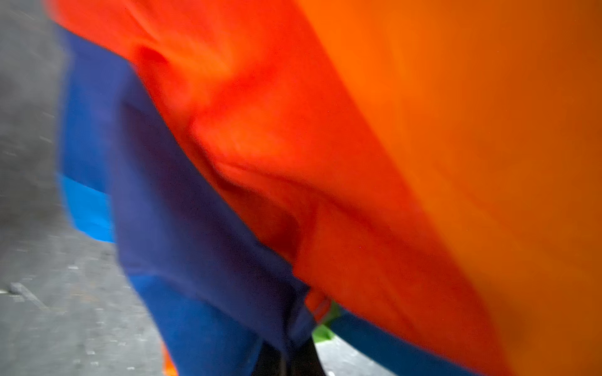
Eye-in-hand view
Let me know the depth of pixel 44,132.
=> 24.2 centimeters.
Let me know the depth of pixel 131,342.
=> 22.5 centimeters.
Let me know the depth of pixel 300,296.
=> 11.4 centimeters.
